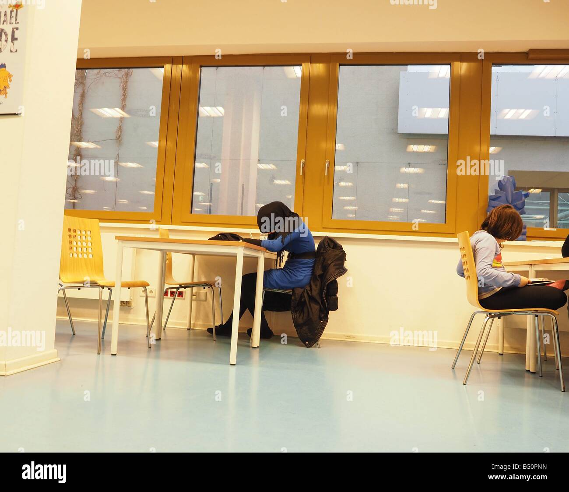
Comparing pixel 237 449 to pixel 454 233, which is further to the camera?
pixel 454 233

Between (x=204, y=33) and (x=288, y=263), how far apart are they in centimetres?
239

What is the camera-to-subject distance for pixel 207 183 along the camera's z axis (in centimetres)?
451

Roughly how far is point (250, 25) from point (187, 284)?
2497 millimetres

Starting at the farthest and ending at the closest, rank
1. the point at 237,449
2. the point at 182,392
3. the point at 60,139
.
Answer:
the point at 60,139, the point at 182,392, the point at 237,449

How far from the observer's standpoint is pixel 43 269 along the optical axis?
8.14 ft

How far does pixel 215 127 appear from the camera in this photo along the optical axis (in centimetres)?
455

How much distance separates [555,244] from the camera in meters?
3.86

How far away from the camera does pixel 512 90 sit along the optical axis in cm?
416

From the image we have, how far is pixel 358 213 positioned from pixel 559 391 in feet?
7.41

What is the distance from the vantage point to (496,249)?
259 centimetres

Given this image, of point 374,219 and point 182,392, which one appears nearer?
point 182,392

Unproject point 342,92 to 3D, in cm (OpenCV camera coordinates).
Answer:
(55, -144, 438)

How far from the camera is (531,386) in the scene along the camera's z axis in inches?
99.9

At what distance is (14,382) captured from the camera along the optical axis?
81.7 inches

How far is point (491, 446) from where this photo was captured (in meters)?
1.54

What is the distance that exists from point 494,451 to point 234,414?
90 centimetres

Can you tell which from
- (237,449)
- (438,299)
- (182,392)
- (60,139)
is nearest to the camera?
(237,449)

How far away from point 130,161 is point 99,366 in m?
2.66

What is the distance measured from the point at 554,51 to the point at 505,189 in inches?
52.3

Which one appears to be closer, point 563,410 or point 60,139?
point 563,410

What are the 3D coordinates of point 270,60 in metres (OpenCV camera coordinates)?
(-0.14, -1.77, 4.46)

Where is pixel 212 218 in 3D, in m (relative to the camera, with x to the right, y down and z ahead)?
(-0.67, -0.26, 4.39)
